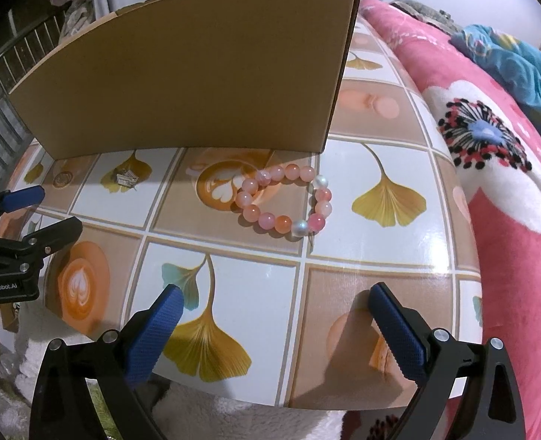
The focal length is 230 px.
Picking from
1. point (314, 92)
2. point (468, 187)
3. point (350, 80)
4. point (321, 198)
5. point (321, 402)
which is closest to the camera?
point (321, 402)

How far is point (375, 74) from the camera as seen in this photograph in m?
0.201

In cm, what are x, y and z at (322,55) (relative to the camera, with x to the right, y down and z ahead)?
(2.4, -7.8, 8.6)

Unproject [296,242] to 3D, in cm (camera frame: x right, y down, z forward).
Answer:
(1.4, 1.2, 12.4)

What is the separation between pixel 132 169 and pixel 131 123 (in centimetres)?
3.6

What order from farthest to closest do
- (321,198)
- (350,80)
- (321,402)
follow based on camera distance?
(350,80) > (321,198) > (321,402)

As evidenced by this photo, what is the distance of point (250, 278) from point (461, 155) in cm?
22.9

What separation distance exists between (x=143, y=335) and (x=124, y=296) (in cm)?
6.0

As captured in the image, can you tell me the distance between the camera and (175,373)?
0.307 feet

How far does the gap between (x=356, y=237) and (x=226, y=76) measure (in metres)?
0.113

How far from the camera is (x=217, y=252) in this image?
0.123 metres

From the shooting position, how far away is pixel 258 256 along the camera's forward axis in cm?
12.2

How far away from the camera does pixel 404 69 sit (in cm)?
22.5

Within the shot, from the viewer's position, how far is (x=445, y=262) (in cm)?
10.6

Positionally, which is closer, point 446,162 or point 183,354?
point 183,354

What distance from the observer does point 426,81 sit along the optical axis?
21.7 cm

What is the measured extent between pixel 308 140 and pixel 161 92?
99 millimetres

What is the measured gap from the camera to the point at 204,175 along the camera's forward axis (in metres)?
0.147

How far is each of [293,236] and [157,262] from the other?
0.263ft

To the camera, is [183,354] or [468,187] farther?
[468,187]

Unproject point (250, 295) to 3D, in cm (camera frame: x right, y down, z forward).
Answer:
(-1.1, 3.8, 11.2)

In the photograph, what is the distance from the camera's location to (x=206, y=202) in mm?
138

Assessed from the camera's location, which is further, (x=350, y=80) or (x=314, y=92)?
(x=350, y=80)
